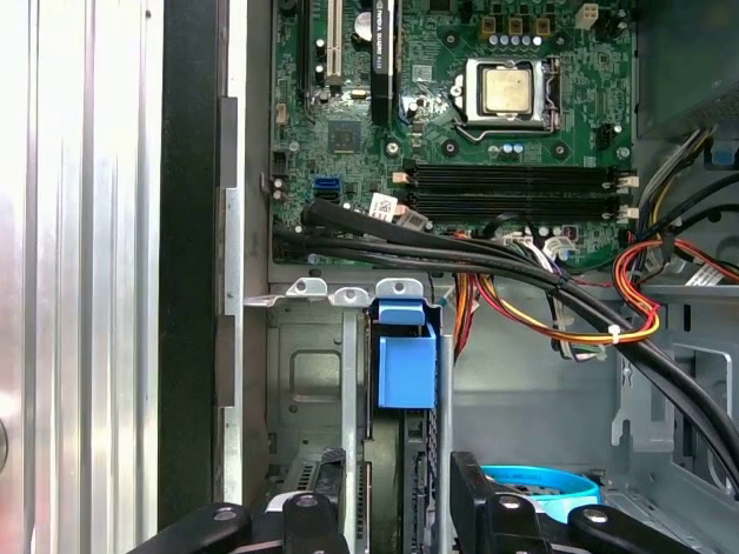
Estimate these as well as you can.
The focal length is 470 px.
Prompt: How far apart, point to point, are the slatted table near (78, 231) and pixel (174, 314)?
Response: 23.0 cm

Prompt: Estimate how far pixel (71, 147) lies from pixel (242, 184) in the physical scene.
Response: 24.5 cm

Prompt: What's the camera's distance to pixel (713, 294)?
Response: 23.7 cm

Prompt: How much is the distance from pixel (586, 186) to pixel (4, 364)?
Response: 42.6 cm

Prompt: Tell me the distance from the camera to pixel (285, 404).
Response: 32.5 cm

